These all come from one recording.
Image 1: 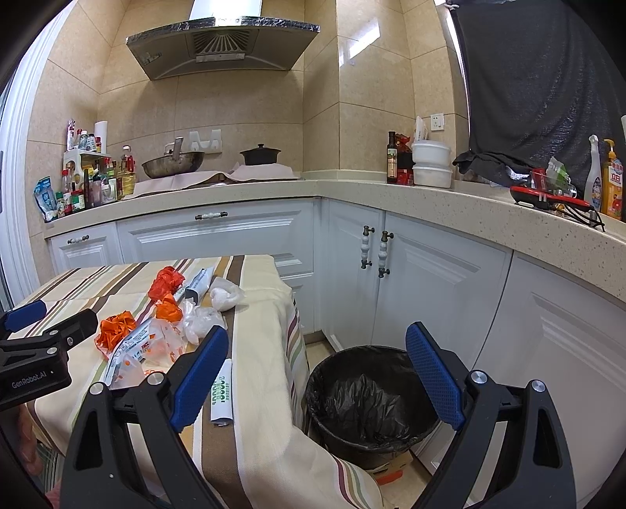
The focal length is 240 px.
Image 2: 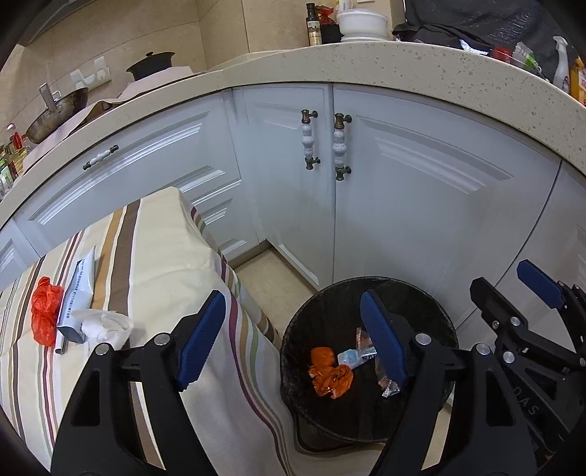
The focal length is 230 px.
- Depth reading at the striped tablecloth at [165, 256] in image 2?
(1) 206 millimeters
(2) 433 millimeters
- 1
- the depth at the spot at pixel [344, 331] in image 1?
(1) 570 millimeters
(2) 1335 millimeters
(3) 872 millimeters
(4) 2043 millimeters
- 3
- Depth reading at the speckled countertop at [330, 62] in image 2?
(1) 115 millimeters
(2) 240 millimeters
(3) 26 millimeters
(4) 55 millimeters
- 2
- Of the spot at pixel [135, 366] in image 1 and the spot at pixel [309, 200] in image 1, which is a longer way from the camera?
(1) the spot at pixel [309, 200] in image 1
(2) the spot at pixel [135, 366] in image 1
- 1
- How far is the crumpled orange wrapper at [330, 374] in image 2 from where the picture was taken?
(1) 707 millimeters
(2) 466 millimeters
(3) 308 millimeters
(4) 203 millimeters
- 3
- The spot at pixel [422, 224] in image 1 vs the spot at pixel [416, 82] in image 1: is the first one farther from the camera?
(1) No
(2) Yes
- 1
